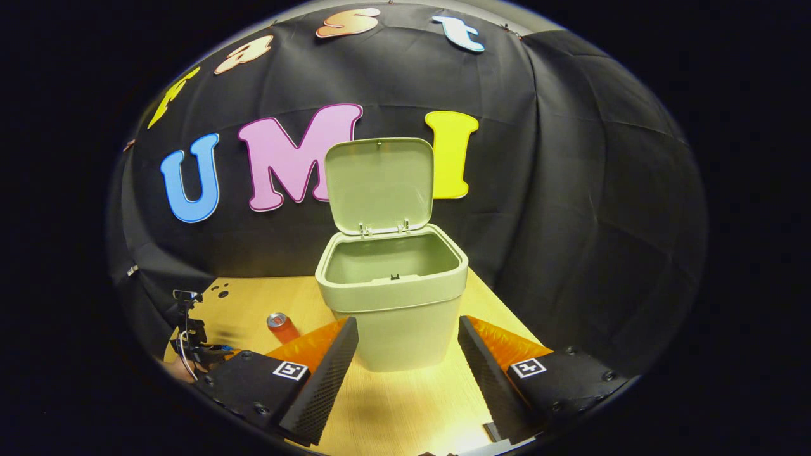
**Up or down in the image: which way must the can at x=280, y=325 move to reach the pale green bin at x=387, y=246?
Options: down | up**
up

**Down or up in the picture: which way must the pale green bin at x=387, y=246 go to end up at the lid at x=378, y=170?
Options: down | up**
up

**Does the lid at x=378, y=170 measure under 37 cm across?
Options: Yes | No**
Yes

